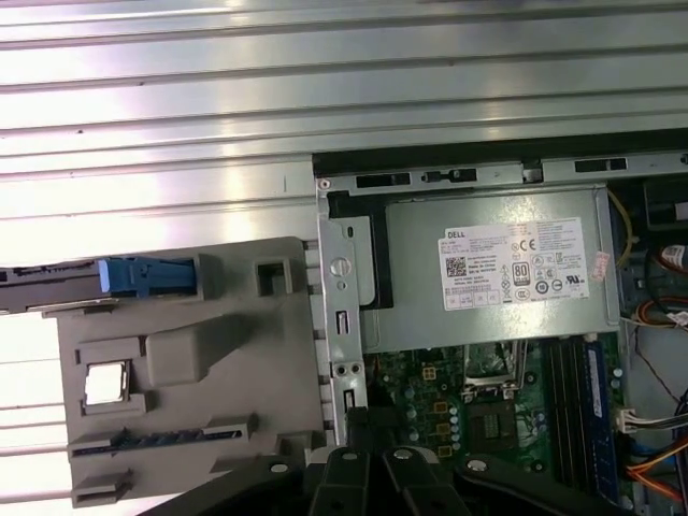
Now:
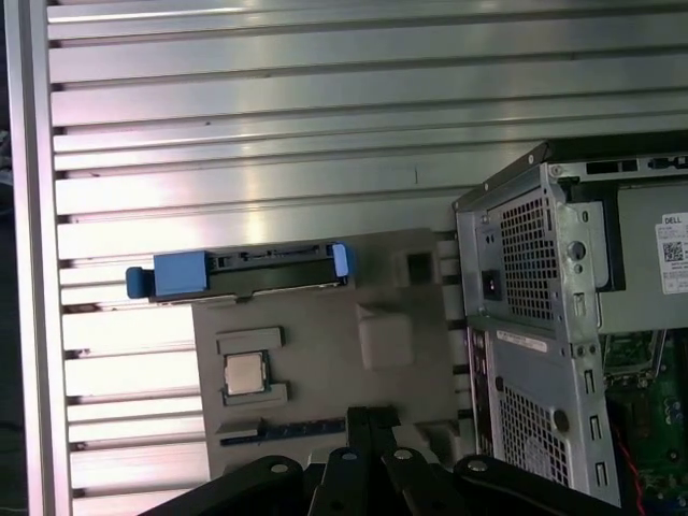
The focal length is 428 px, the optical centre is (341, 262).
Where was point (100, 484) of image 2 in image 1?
out of view
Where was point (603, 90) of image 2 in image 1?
[480, 96]
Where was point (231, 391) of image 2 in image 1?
[89, 401]
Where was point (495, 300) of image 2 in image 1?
hidden
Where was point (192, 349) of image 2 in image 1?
[59, 358]
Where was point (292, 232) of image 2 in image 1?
[164, 241]
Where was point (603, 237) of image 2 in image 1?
[370, 252]
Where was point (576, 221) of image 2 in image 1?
[340, 237]
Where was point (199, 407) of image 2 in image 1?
[65, 417]
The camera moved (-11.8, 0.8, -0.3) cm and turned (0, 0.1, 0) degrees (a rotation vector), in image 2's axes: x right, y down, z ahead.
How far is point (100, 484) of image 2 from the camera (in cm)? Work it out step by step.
Match in image 1: out of view, so can't triangulate
Depth by eye ~ 36.8 cm
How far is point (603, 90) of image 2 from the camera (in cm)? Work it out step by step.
Match in image 1: (480, 96)
Lens distortion: small
With the camera's turn undone = (480, 96) rotated by (0, -0.1, 0) degrees = (479, 96)
Shift in x = 479 - 603 = -124 px
Pixels from centre = 479 - 341 = 138 px
Depth = (focal length * move right - pixels from centre * move ahead) / shift = (428 * (-11.8) - 138 * (-0.3)) / (-124) = (-5050.4 - (-41.4)) / (-124) = -5009 / (-124) = 40.4 cm
